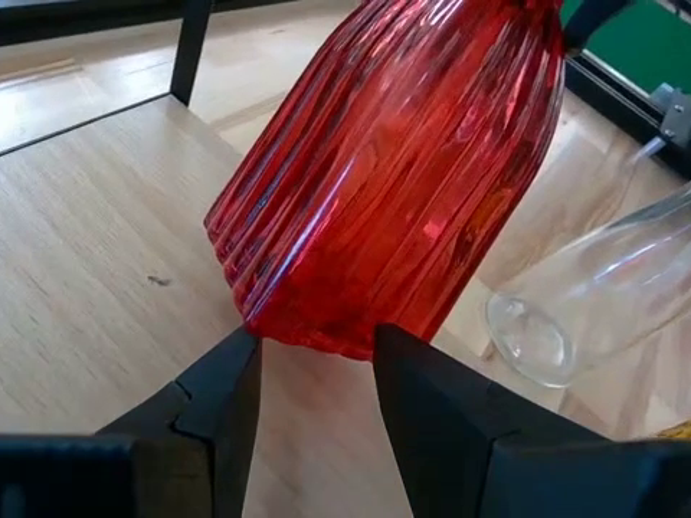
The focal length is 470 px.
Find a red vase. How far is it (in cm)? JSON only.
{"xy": [357, 216], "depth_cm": 9.8}
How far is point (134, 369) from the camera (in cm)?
11.8
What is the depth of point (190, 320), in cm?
13.2
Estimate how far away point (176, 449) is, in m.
0.042
